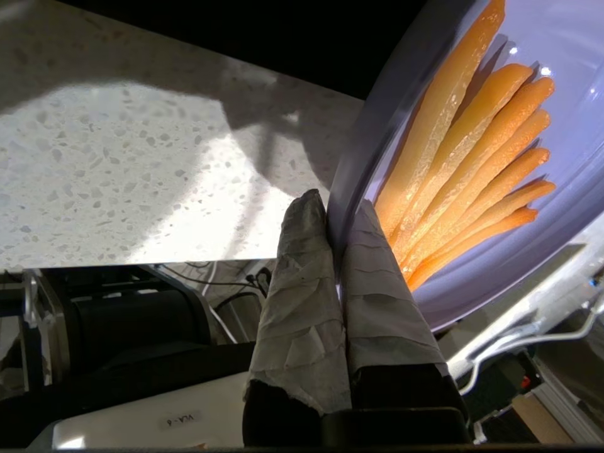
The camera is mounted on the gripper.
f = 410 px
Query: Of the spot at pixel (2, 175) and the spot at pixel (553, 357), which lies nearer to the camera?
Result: the spot at pixel (2, 175)
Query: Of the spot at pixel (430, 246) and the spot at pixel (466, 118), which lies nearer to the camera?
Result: the spot at pixel (466, 118)
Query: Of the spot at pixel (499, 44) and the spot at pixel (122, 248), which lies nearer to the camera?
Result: the spot at pixel (499, 44)
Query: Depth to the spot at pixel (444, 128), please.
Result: 5.4 inches
